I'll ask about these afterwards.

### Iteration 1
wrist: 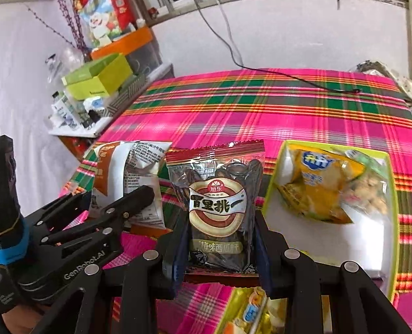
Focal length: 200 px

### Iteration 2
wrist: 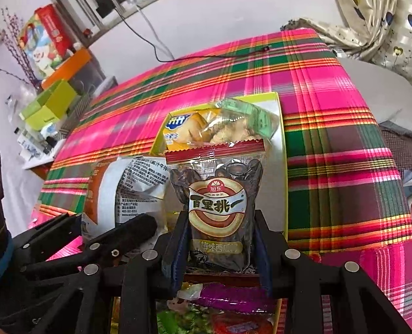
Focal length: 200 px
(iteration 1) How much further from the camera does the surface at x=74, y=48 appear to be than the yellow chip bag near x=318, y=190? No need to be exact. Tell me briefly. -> Estimated 53 cm.
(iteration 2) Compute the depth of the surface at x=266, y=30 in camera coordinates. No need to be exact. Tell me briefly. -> 55 cm or so.
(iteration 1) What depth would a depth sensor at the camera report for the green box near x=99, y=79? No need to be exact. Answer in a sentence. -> The camera is 55 cm from the green box near x=99, y=79.
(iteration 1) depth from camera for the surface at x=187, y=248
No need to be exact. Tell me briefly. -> Looks like 10 cm.
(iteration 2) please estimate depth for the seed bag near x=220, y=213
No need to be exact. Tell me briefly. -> Around 11 cm.
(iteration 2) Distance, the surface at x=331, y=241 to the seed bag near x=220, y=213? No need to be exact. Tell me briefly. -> Somewhere around 10 cm.
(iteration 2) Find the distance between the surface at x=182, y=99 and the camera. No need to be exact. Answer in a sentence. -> Its depth is about 35 cm.
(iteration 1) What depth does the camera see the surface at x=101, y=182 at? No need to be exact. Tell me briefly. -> About 16 cm from the camera.
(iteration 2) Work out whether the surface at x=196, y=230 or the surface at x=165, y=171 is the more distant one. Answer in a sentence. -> That would be the surface at x=165, y=171.
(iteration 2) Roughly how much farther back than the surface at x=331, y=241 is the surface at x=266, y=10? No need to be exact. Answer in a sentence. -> It's 35 cm farther away.
